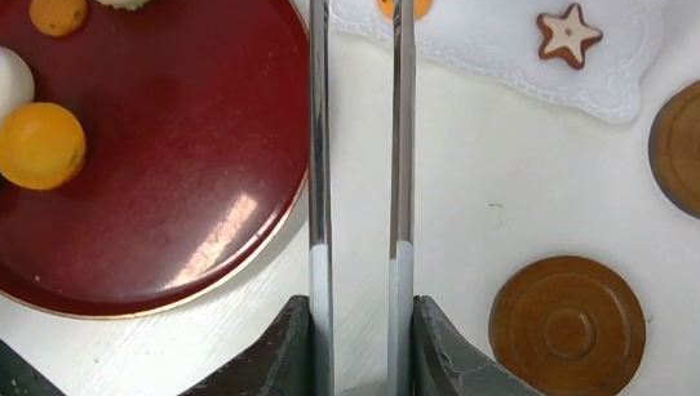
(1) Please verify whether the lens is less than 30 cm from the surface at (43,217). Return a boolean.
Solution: False
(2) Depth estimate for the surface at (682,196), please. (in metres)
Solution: That's 0.397 m.
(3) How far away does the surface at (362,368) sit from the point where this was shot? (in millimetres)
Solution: Around 396 mm.
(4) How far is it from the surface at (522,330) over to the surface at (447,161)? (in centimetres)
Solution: ~13.4 cm
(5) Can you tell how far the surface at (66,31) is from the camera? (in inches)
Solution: 17.2 in or so.
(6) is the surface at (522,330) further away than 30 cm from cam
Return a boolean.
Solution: True
